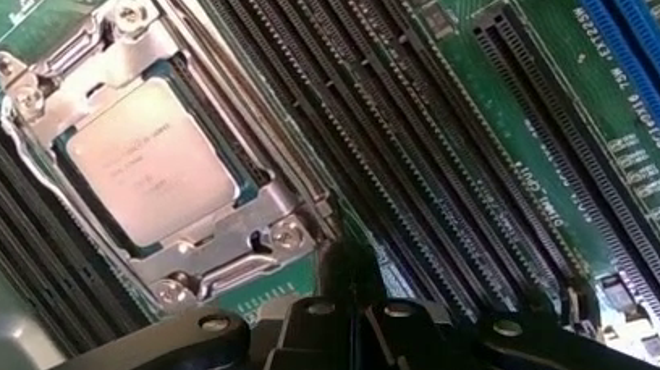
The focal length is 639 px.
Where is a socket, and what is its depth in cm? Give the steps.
Position in the image: (157, 157)
Opposite edges: (76, 26), (247, 282)
Span in pixels = sqrt((247 - 76)^2 + (282 - 26)^2) = 308 px
Real span ≈ 8.4 cm
Distance = focal length * real span / span in pixels = 639 * 8.4 / 308 = 17.4 cm
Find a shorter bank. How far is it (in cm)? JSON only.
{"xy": [5, 198], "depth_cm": 20.1}
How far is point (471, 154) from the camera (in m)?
0.144
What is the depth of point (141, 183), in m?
0.174
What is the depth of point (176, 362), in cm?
9.4
